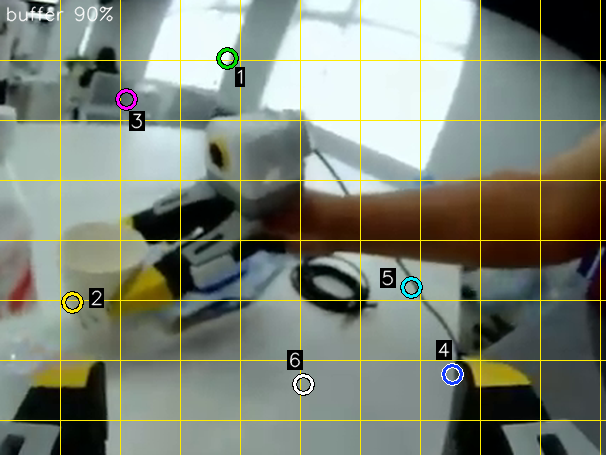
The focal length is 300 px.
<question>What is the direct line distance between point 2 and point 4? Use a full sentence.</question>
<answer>The distance separating point 2 and point 4 is roughly 418 millimetres.</answer>
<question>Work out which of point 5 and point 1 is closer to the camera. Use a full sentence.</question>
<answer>Between point 5 and point 1, the one closer to the camera is point 5.</answer>
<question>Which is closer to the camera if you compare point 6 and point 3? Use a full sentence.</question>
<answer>Between point 6 and point 3, the lens is nearest to point 6.</answer>
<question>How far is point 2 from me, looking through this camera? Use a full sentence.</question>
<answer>Relative to the camera, point 2 sits at a depth of 167 millimetres.</answer>
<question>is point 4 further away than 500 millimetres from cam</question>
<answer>No</answer>
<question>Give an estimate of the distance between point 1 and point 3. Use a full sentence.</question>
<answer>The real-world distance between point 1 and point 3 is approximately 1339 millimetres.</answer>
